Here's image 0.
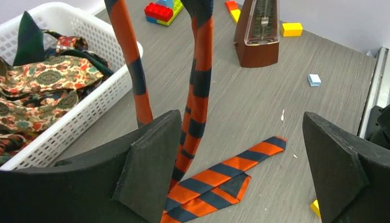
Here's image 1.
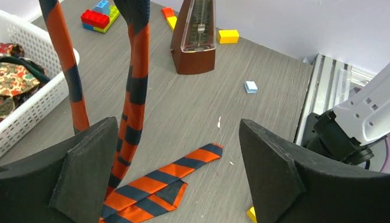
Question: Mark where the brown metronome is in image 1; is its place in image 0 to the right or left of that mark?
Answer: right

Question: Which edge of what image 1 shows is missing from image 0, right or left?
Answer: right

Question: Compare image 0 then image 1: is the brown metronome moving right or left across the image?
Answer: left

